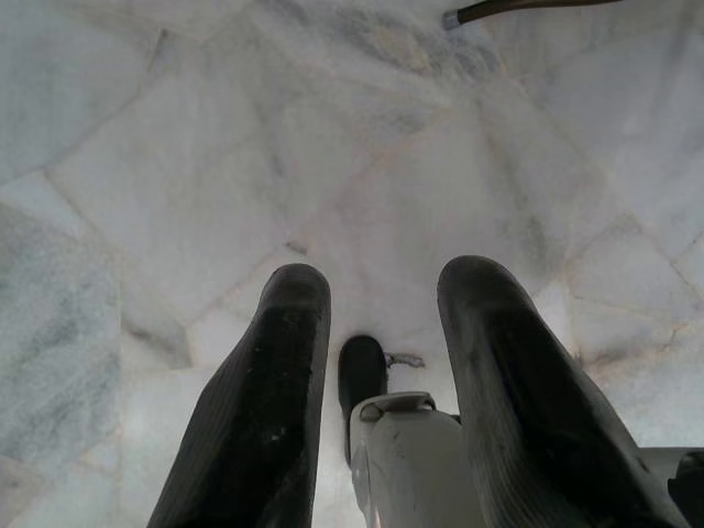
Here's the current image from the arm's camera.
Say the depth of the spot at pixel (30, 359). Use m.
0.635 m
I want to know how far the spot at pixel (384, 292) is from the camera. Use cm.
66.6 cm
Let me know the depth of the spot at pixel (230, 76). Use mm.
674 mm
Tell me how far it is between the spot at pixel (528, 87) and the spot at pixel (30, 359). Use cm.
85.1 cm
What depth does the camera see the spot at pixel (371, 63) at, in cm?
68.7 cm
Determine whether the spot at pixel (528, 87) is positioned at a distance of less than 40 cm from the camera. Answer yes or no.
no
